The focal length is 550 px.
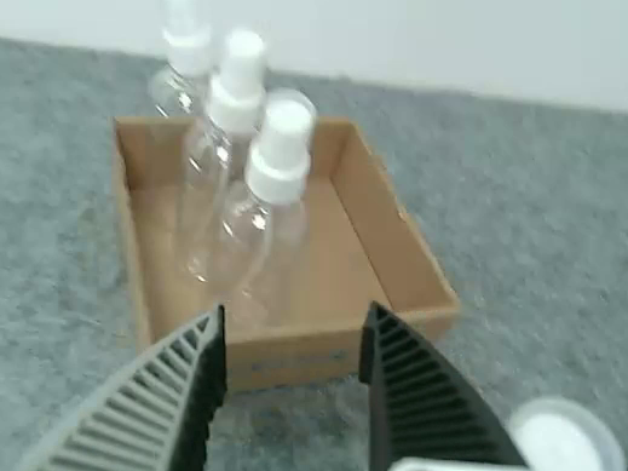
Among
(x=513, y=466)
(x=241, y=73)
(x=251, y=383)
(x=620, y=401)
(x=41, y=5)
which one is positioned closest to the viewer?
(x=513, y=466)

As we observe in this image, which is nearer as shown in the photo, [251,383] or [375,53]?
[251,383]

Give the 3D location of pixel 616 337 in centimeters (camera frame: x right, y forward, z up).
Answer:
(22.0, 40.9, -7.4)

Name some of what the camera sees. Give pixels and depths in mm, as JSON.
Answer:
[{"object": "box", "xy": [418, 269], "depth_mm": 348}]

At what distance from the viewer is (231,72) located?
0.24 metres

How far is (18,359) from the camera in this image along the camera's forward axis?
285 mm

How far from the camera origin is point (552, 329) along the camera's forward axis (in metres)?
0.40

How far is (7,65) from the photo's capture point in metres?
0.46

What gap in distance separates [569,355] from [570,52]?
1.177ft

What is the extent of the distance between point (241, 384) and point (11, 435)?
114mm

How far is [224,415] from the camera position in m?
0.29

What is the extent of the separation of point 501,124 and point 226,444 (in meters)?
0.44

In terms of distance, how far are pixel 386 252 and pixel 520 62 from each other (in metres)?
0.33

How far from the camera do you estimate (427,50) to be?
55.4 centimetres

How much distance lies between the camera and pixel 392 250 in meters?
0.37

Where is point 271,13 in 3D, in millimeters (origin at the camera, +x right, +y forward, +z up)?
(-39, 498, 202)

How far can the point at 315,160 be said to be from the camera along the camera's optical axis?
0.41 meters

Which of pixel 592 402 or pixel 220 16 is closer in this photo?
pixel 592 402
